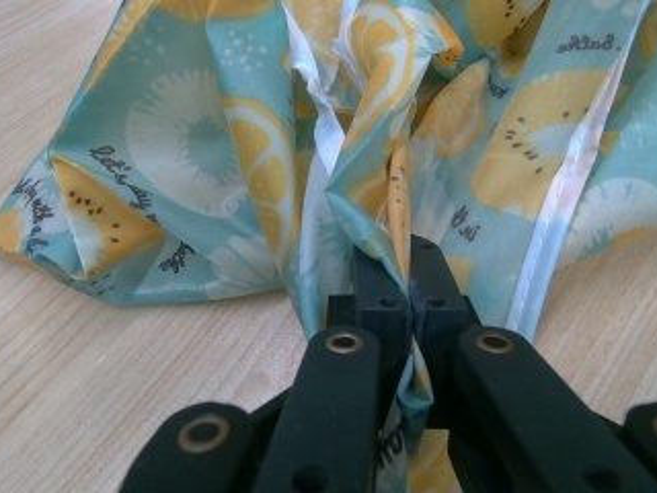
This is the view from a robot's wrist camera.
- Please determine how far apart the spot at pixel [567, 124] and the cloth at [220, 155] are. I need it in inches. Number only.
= 4.0
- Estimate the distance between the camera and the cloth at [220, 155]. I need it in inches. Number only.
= 5.2
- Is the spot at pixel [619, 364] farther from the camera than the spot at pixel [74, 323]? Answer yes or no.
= No.
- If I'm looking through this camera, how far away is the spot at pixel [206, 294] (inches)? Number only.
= 5.1
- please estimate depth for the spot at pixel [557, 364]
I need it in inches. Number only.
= 4.7
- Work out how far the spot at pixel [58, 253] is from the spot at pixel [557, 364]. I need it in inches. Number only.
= 5.5
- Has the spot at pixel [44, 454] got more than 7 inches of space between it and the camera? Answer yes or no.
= No.
